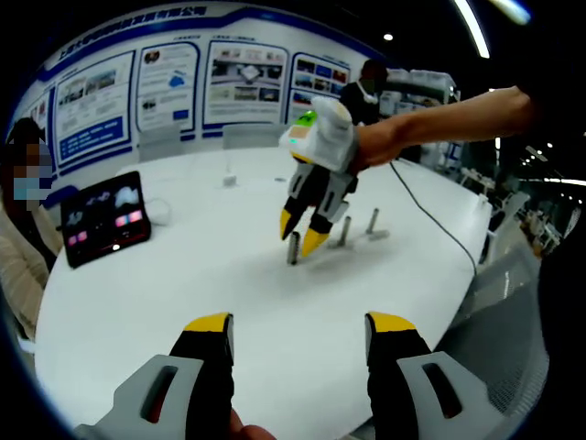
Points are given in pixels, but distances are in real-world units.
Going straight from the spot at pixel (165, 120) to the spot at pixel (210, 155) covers 1.31 metres.
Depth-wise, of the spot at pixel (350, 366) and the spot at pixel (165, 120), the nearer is the spot at pixel (350, 366).
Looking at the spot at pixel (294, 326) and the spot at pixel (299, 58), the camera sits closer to the spot at pixel (294, 326).
